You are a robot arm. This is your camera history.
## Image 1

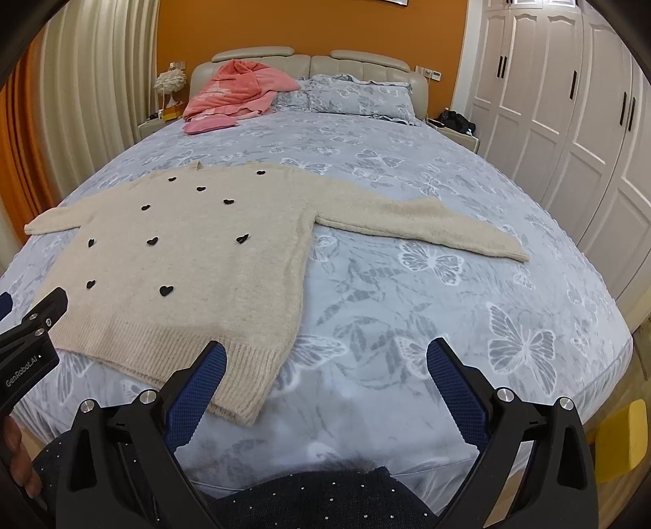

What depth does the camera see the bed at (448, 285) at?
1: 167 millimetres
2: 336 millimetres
2: 336 millimetres
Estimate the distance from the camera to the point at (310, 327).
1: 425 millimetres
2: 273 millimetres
2: 273 millimetres
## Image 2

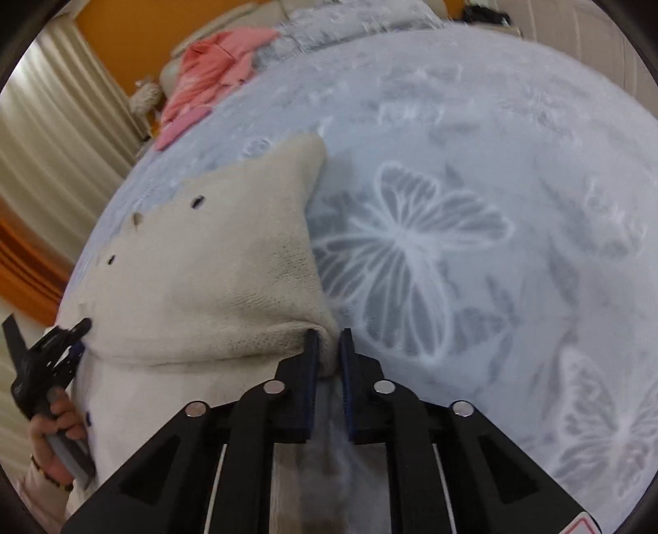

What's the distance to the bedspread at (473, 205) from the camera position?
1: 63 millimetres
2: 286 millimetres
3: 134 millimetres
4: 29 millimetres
3: 134 millimetres
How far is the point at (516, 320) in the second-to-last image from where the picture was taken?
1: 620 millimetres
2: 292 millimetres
2: 292 millimetres
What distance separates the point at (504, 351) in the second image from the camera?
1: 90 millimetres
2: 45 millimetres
1: 90 millimetres
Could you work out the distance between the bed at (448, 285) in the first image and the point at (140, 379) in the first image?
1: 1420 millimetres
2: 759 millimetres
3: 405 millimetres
3: 405 millimetres
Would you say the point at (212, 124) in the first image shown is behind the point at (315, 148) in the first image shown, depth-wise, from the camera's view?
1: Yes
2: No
1: Yes
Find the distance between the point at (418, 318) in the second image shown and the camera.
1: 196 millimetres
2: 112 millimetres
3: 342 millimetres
2: 112 millimetres
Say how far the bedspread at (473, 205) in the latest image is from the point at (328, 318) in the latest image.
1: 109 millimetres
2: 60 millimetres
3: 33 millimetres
1: 109 millimetres
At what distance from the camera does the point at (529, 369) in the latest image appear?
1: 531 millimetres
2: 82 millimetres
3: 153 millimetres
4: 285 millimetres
2: 82 millimetres
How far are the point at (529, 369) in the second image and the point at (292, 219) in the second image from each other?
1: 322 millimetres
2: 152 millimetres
2: 152 millimetres
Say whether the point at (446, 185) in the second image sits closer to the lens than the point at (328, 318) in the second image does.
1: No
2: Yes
1: No
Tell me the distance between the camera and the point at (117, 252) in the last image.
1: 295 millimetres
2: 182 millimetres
1: 295 millimetres
